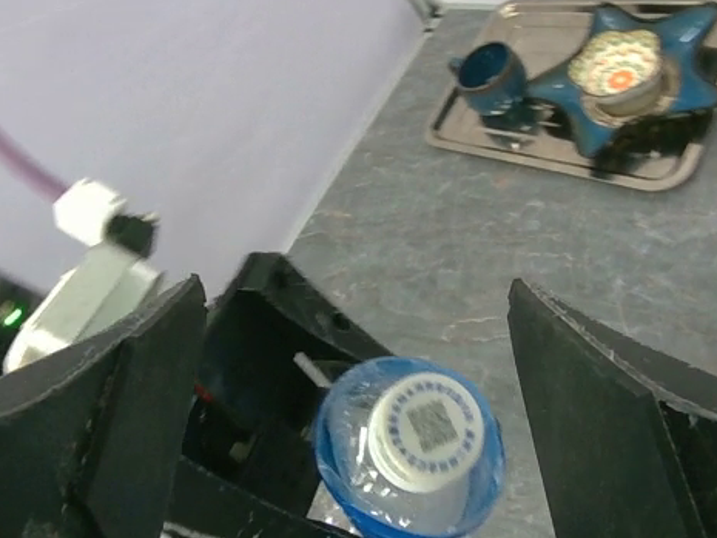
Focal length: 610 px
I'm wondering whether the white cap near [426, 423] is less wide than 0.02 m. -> no
